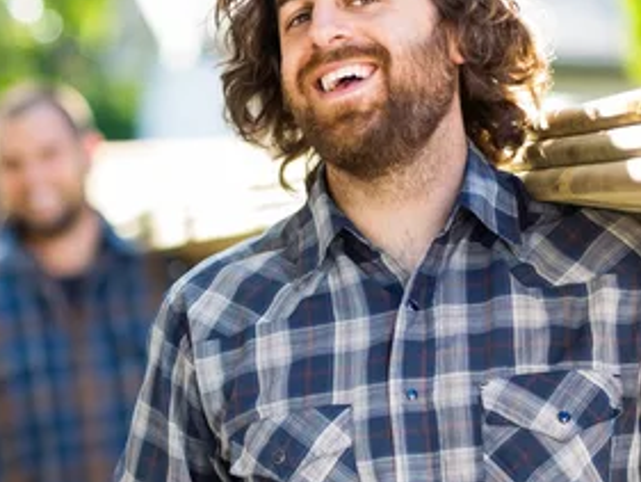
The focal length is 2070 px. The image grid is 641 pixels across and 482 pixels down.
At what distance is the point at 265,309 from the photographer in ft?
8.14

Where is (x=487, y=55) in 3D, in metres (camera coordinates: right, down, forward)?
(0.21, -0.23, 2.64)

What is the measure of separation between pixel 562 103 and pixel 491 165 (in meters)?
0.38

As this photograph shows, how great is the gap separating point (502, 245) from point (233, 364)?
1.15 ft

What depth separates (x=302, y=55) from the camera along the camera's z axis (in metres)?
2.47

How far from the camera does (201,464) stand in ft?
8.25

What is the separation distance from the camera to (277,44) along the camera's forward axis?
2.84 meters

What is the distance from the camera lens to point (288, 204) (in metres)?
3.34

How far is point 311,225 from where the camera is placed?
2539 millimetres

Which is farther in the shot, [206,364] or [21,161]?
[21,161]

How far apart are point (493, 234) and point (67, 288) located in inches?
102

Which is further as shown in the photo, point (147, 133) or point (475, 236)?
point (147, 133)

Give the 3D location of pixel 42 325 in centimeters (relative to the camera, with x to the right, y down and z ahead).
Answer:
(-65, 20, 486)

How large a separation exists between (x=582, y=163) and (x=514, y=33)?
315 millimetres

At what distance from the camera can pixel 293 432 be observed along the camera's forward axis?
2402 mm

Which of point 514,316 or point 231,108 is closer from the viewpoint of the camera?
point 514,316

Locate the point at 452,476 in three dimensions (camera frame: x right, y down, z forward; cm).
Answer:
(15, 27, 237)

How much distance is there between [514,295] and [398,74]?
0.30 m

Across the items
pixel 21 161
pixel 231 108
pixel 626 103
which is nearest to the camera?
pixel 626 103

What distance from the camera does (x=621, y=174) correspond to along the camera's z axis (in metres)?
2.25

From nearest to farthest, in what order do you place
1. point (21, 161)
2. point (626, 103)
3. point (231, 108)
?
point (626, 103) → point (231, 108) → point (21, 161)

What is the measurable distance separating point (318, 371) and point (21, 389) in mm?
2484

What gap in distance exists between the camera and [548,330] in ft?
7.94
